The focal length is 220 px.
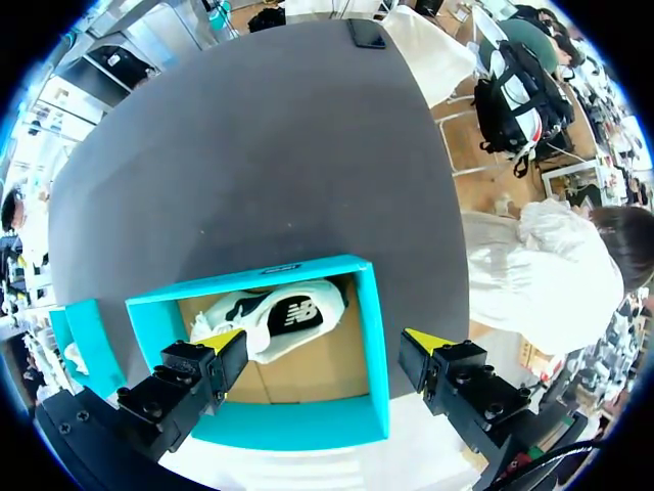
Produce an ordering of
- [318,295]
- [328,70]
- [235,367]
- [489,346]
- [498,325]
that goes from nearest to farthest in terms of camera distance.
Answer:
[235,367], [318,295], [328,70], [498,325], [489,346]

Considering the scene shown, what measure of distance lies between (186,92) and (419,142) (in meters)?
0.563

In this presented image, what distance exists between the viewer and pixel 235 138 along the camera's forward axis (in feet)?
1.164

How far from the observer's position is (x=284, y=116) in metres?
0.354

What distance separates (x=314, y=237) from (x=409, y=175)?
0.686 feet

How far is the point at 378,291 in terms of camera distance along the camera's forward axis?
36.9 centimetres

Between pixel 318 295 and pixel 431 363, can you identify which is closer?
pixel 431 363

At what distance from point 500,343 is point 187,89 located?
221.1 centimetres

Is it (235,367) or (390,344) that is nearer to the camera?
(235,367)

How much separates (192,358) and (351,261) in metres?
0.217

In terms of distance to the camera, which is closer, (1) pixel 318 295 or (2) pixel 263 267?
(1) pixel 318 295

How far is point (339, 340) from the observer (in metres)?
0.365

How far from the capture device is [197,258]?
1.190ft

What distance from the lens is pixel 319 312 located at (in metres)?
0.315

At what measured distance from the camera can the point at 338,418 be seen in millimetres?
309

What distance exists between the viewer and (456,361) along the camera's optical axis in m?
0.063

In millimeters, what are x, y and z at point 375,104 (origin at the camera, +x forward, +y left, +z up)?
(354, -101, 292)

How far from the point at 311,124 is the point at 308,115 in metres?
0.023

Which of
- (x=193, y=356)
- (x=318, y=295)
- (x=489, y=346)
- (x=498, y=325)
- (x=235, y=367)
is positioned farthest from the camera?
(x=489, y=346)

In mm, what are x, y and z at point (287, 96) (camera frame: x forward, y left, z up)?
(352, 76, 310)

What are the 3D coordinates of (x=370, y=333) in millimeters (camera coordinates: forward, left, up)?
(278, -62, -115)

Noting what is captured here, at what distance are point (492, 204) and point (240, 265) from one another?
1.521 metres

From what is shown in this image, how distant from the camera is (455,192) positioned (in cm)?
36.4
